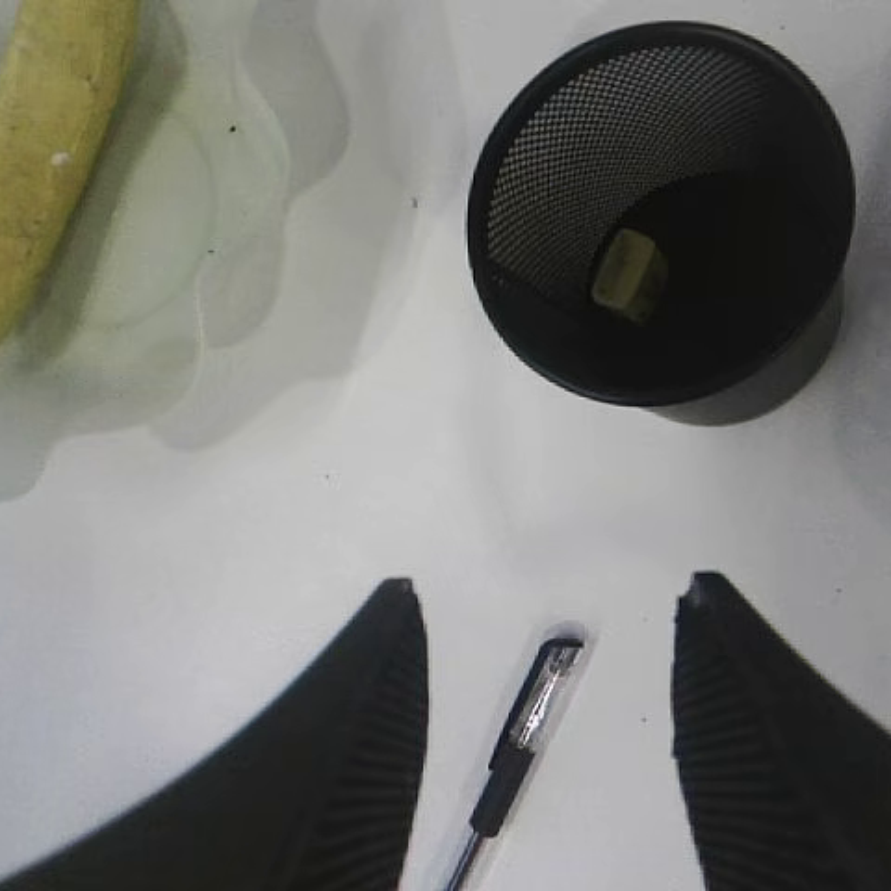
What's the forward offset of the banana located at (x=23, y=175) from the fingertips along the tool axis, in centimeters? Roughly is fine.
25 centimeters.
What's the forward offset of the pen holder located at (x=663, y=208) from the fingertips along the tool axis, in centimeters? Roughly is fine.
19 centimeters.
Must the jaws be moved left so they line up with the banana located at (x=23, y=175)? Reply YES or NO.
YES.
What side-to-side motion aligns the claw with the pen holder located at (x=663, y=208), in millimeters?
Right 41 millimeters.
